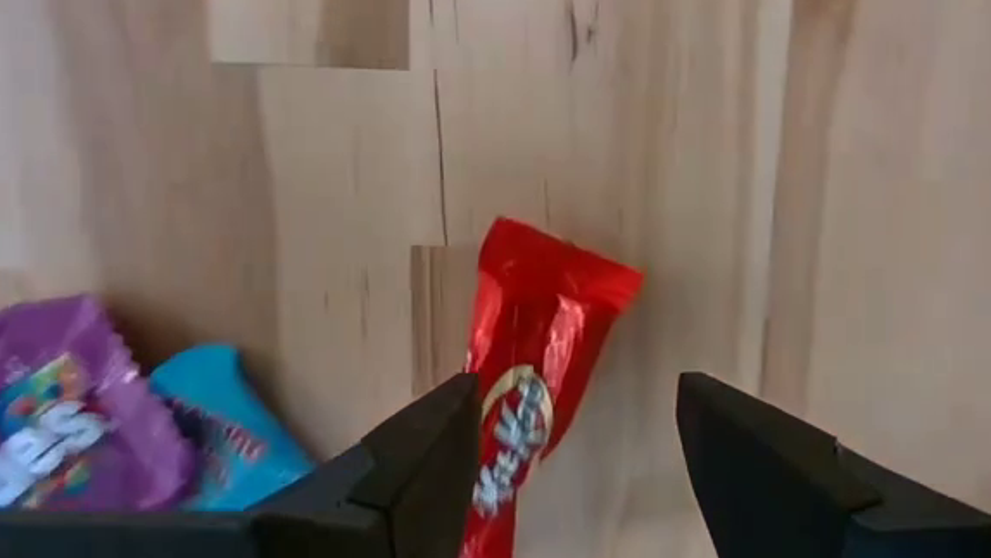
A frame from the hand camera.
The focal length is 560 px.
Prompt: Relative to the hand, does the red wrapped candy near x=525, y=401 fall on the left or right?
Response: Left.

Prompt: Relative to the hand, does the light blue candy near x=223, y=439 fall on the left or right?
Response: Left.

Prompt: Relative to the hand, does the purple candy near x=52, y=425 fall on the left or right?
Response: Left.

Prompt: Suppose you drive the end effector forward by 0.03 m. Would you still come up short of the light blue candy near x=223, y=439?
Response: No.

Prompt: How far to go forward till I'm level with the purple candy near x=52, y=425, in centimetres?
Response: 1.4 cm.

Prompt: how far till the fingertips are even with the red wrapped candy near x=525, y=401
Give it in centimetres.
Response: 1.9 cm.

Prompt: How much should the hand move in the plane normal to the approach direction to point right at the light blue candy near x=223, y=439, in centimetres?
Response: 8.6 cm to the left; 2.2 cm down.

